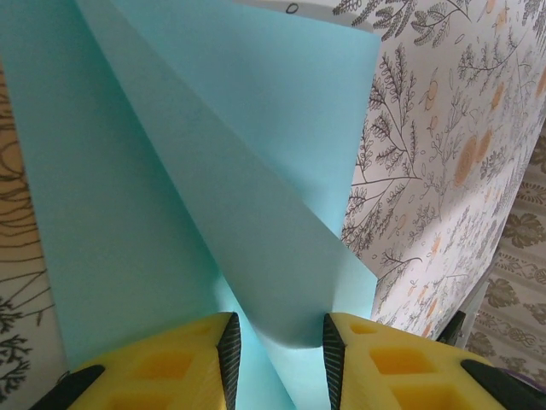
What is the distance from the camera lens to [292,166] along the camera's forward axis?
9.7 centimetres

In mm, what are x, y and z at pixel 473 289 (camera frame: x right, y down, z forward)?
(316, 134, 525)

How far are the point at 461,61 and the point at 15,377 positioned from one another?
8.31 inches

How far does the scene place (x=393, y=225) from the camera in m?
0.178

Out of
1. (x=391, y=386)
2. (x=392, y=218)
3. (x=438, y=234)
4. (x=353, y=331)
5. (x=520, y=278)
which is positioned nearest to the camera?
(x=391, y=386)

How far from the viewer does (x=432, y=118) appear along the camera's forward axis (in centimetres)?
16.7

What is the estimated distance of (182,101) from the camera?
6.2 cm

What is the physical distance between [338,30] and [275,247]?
0.064 meters

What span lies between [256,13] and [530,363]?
2.753 feet

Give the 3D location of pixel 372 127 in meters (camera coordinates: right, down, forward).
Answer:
(0.037, -0.030, 0.128)

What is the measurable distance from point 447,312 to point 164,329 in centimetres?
41.5

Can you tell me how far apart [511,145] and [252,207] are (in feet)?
1.254

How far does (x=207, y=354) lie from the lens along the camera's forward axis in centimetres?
6.8

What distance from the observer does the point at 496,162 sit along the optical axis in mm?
321

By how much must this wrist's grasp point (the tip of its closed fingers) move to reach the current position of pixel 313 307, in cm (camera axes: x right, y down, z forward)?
(0.9, -0.5, 0.2)

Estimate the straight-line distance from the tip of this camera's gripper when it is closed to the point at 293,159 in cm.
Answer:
4.8

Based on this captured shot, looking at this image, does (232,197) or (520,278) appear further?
(520,278)

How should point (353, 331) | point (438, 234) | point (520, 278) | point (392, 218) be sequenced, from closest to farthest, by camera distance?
1. point (353, 331)
2. point (392, 218)
3. point (438, 234)
4. point (520, 278)

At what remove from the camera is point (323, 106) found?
0.100 m

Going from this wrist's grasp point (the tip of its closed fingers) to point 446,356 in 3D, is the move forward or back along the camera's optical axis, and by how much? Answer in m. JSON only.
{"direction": "back", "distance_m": 0.029}

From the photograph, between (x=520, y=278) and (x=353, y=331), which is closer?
(x=353, y=331)

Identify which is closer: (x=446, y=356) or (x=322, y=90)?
(x=446, y=356)

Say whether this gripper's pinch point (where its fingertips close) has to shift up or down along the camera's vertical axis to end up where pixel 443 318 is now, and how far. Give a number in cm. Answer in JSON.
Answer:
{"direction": "down", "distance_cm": 10.3}

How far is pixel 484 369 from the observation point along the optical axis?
6.0 cm

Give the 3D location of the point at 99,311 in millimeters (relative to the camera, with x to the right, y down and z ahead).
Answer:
(-38, 23, 70)

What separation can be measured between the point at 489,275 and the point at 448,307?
0.279 m

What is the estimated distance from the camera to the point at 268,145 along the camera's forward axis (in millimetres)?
87
